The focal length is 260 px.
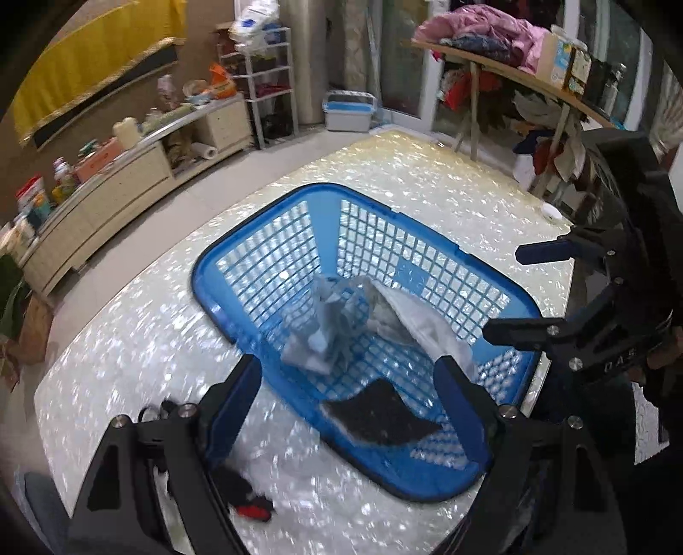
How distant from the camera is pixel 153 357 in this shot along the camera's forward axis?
0.280m

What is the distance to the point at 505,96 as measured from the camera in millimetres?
592

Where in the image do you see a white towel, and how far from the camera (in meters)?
[422, 325], 0.222 meters

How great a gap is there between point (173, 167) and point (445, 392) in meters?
1.759

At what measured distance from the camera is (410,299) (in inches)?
9.79

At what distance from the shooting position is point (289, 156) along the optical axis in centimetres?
143.2

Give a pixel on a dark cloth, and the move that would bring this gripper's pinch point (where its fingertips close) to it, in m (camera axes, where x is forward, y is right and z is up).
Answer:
(379,416), offset (0.092, 0.033, -0.088)

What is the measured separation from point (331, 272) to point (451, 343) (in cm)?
18.1

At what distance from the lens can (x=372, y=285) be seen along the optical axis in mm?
285

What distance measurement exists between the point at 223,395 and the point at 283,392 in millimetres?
67

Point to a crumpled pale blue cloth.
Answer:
[325,329]

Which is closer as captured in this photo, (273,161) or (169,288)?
(169,288)

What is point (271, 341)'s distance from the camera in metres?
0.295

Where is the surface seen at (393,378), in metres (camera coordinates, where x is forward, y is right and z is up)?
(0.271, 0.053, -0.101)

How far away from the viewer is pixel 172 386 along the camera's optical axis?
0.854ft

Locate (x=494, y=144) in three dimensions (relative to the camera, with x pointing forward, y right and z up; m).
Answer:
(1.618, 1.199, 1.139)

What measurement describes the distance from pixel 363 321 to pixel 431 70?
74.78 inches

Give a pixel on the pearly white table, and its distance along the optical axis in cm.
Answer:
(448, 179), 50.7 cm

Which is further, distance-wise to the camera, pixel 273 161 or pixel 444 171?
pixel 273 161

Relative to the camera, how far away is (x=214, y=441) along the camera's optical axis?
0.208 ft

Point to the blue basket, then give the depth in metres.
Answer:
[265, 239], 0.245 metres

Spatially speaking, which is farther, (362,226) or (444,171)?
(444,171)
